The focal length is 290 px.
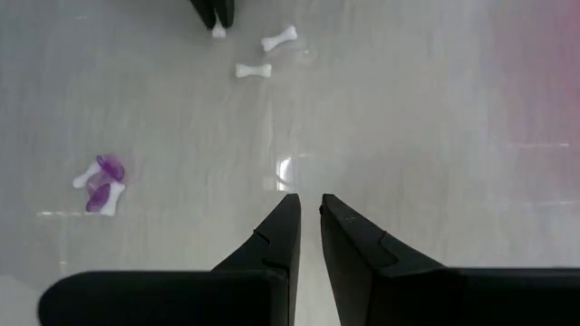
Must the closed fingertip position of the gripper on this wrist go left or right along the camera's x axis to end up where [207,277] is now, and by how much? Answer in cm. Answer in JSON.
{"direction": "left", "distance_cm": 2.0}

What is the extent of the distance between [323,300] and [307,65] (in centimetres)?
15.3

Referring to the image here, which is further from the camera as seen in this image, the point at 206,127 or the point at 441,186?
the point at 206,127

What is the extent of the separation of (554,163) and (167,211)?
246 mm

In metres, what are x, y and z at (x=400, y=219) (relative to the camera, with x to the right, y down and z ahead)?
(0.070, 0.035, 0.184)

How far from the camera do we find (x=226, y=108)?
203 mm

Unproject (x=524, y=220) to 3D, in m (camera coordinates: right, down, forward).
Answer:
(0.141, 0.034, 0.174)

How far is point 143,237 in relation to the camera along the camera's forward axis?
0.206 metres

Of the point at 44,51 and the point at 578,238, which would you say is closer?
the point at 578,238

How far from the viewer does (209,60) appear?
207 millimetres

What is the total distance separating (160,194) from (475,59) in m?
0.225

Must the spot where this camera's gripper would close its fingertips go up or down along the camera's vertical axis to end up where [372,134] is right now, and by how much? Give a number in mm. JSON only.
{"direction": "up", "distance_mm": 37}

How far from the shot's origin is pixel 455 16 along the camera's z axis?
18.6 cm

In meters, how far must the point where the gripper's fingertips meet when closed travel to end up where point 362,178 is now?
0.087

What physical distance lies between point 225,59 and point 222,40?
0.014m

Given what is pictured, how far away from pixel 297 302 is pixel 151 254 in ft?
0.345

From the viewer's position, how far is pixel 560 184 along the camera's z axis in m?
0.173

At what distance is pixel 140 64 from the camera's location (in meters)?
0.214

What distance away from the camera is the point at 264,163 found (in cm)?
19.7

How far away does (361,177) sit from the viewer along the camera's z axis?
0.617ft

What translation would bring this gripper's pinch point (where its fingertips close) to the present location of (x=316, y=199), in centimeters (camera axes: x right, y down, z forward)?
(0.8, 0.5, 8.2)

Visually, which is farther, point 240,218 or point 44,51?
point 44,51

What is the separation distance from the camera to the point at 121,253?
207 mm

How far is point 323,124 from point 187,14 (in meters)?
0.127

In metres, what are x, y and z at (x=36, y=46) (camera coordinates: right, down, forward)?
(-0.195, -0.090, 0.227)
